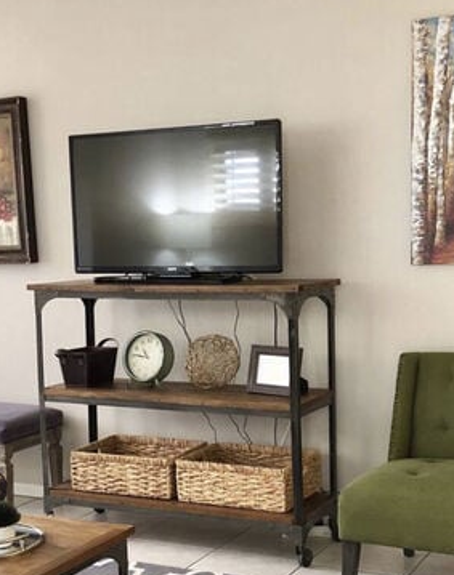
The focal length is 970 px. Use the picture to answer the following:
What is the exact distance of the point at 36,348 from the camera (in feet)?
15.6

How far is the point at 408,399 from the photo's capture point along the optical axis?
376cm

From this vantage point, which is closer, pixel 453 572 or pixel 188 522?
pixel 453 572

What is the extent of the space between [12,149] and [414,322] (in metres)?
2.17

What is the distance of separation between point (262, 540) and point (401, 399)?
0.89 meters

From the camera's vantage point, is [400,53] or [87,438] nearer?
[400,53]

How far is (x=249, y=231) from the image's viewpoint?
4016 mm

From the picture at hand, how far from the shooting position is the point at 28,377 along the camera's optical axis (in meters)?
4.90

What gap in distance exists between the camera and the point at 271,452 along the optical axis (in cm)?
416

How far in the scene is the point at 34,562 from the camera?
246cm

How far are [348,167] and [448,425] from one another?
114cm

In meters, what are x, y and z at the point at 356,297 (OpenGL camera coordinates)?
(0.55, -0.04, -4.08)

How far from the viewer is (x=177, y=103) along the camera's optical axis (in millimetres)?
4423

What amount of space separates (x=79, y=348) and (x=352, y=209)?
57.3 inches

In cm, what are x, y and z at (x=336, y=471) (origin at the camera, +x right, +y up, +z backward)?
(46, -78, -404)

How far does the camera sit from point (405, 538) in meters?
3.21

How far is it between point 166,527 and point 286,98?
194 centimetres

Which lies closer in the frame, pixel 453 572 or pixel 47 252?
pixel 453 572

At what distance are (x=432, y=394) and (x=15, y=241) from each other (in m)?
2.23

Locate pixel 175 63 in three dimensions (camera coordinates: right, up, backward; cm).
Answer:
(-23, 99, -442)

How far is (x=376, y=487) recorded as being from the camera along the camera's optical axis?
3.29m
